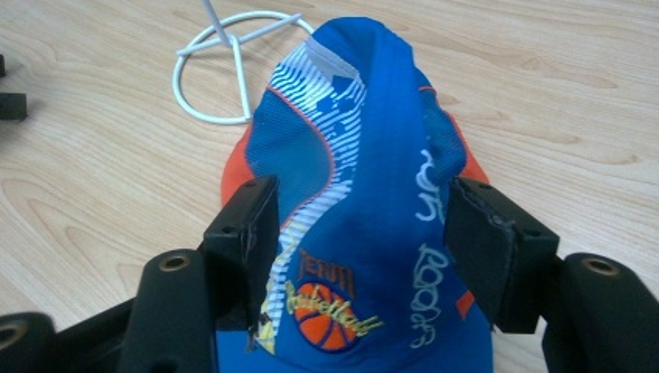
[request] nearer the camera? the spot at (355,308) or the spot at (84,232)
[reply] The spot at (355,308)
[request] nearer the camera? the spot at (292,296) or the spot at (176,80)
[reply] The spot at (292,296)
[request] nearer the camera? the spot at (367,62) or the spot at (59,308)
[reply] The spot at (367,62)
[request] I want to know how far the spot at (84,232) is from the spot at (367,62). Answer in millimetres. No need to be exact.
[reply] Around 234 mm
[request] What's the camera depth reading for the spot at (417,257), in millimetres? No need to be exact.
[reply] Around 124 mm
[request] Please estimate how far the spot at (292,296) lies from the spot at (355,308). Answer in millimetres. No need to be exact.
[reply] Around 30 mm
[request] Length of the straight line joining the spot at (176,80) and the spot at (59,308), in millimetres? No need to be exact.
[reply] Around 201 mm
